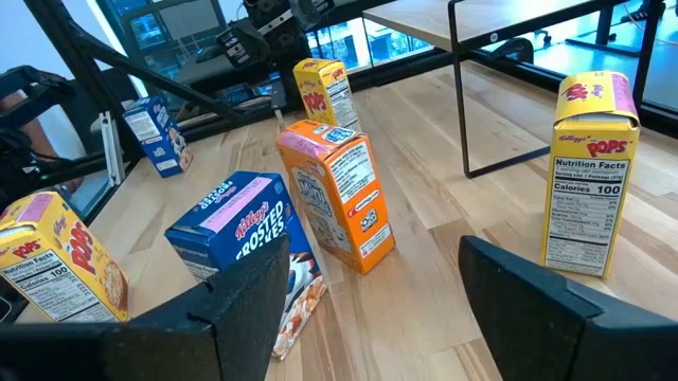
**Question:** After a top-bottom mirror of this image, would the yellow cereal box at [59, 268] sit in the left or right half?
**Answer:** left

**Question:** Is the claim 'the yellow cereal box at [59, 268] is not on the left side of the photo' correct?
**Answer:** no

